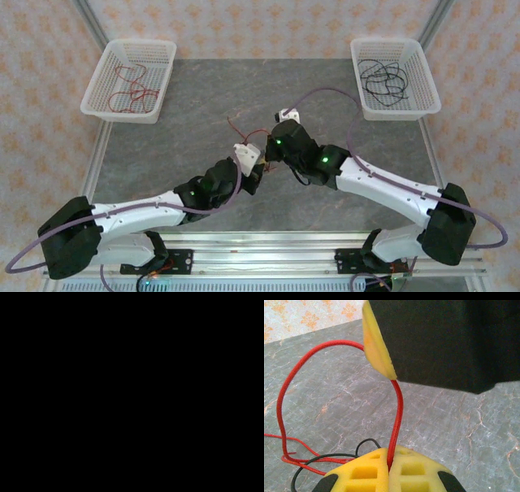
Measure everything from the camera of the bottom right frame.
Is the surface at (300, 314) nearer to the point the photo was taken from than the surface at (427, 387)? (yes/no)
No.
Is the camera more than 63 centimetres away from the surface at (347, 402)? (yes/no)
No.
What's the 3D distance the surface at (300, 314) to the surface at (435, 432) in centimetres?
52.4 centimetres.
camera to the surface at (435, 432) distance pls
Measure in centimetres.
28.6 centimetres.
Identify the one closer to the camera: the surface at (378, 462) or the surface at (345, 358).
The surface at (378, 462).
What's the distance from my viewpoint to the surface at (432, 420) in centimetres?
30.4 centimetres.
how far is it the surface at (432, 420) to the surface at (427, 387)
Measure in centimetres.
9.1 centimetres.
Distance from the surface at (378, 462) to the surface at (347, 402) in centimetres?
26.9 centimetres.
